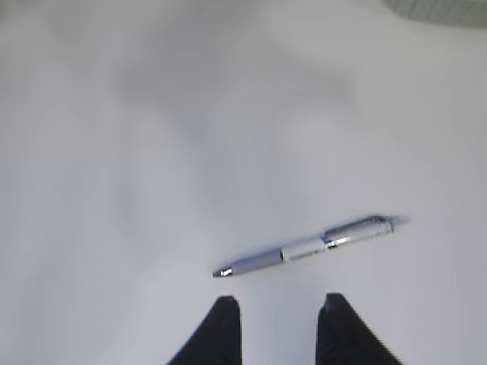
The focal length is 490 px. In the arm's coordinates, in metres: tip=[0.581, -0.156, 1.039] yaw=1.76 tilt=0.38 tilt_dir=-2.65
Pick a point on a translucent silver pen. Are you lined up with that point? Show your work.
Translucent silver pen: pixel (373, 226)
Spot straight below the gripper: (308, 217)
Error right in the image ~ 0.048 m
Error up in the image ~ -0.005 m
Image right, in the arm's axes = (cos(yaw), sin(yaw)) = (cos(1.76), sin(1.76)) = (-0.188, 0.982)
Image up, in the arm's axes = (-sin(yaw), cos(yaw)) = (-0.982, -0.188)
Move = error right * image right + error up * image up = 0.048 * (-0.188, 0.982) + (-0.005) * (-0.982, -0.188) = (-0.004, 0.048) m
Target = tip + move = (0.581, -0.156) + (-0.004, 0.048) = (0.577, -0.108) m
Distance to move = sqrt((-0.004)**2 + 0.048**2) = 0.048 m
Lined up (within 0.02 m)? 0.048 >= 0.02, so no
